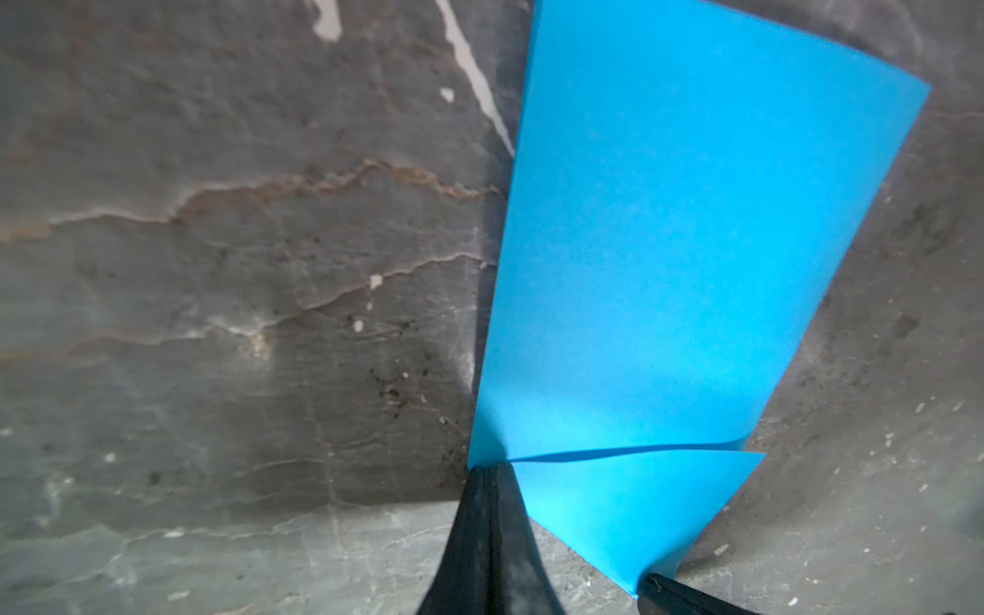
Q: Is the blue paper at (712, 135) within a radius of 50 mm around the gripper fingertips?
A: no
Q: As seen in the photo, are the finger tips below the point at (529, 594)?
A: no
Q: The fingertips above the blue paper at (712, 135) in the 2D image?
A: no
